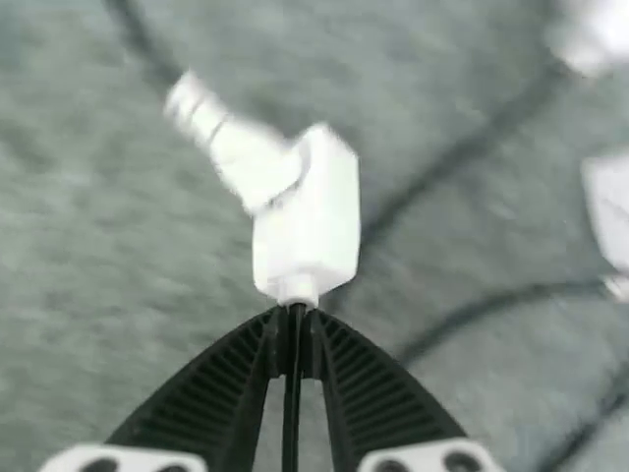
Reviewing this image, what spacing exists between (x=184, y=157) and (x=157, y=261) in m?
0.039

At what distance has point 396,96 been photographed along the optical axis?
0.546 ft

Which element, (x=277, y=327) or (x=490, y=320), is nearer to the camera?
(x=277, y=327)

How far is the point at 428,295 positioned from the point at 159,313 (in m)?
0.112

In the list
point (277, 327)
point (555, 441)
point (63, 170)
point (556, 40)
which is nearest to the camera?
point (277, 327)

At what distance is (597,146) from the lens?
195 millimetres

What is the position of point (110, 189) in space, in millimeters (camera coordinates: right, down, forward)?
(-72, -16, 151)

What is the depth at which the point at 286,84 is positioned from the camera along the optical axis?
15.6 cm

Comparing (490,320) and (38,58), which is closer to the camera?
(38,58)

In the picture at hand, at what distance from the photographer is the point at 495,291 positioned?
204 mm

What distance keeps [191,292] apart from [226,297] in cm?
1.3

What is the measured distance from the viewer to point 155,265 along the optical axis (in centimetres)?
16.2

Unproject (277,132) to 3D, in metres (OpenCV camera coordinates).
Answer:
(-0.017, -0.038, 0.159)

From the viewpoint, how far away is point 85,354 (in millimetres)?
165

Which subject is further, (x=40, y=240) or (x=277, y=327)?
(x=40, y=240)

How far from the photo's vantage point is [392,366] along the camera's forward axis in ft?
0.335

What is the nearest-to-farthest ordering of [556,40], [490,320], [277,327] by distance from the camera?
[277,327], [556,40], [490,320]

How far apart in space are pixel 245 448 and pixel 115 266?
0.094 meters

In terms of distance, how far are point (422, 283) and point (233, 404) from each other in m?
0.120

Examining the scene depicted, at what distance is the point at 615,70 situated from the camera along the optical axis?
18.7 centimetres

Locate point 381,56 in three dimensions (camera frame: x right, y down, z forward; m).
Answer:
(0.021, -0.065, 0.161)

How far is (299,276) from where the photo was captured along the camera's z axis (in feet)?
0.436

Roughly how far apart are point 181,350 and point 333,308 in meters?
0.063
